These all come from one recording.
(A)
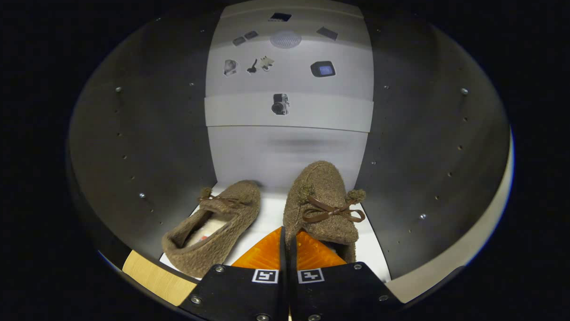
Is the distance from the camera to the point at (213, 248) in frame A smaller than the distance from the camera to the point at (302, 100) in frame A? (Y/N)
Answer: Y
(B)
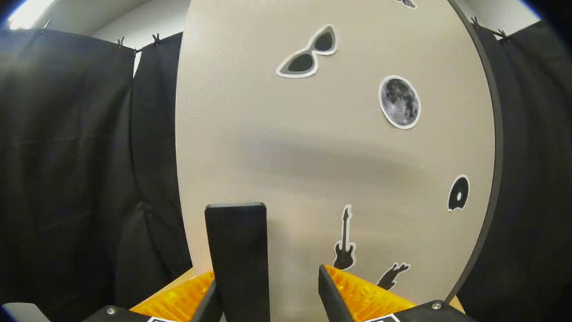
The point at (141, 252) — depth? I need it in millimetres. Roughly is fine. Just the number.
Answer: 883
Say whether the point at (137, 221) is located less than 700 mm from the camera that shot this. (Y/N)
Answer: N
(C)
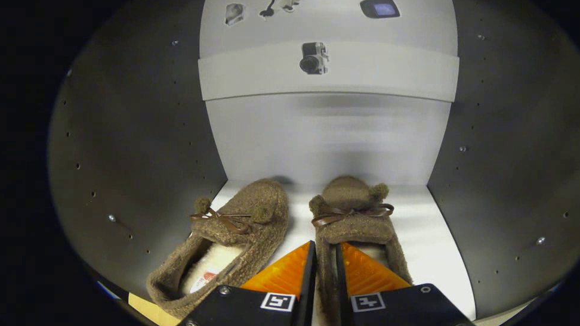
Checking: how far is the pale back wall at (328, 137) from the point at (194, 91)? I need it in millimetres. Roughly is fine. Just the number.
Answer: 199
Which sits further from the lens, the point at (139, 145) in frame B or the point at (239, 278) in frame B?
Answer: point at (139, 145) in frame B
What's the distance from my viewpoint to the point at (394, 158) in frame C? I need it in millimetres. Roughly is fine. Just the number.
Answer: 240
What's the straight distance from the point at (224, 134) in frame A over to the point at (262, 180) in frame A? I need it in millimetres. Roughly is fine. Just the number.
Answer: 144
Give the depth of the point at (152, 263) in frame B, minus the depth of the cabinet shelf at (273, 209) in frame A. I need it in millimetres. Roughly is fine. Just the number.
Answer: 628
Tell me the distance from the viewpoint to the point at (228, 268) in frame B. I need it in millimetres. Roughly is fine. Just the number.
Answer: 115
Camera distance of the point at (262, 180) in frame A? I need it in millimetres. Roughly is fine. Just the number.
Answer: 347
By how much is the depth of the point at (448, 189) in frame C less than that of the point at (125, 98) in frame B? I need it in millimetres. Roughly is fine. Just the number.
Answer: 744
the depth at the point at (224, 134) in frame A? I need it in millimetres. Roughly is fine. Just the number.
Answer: 304
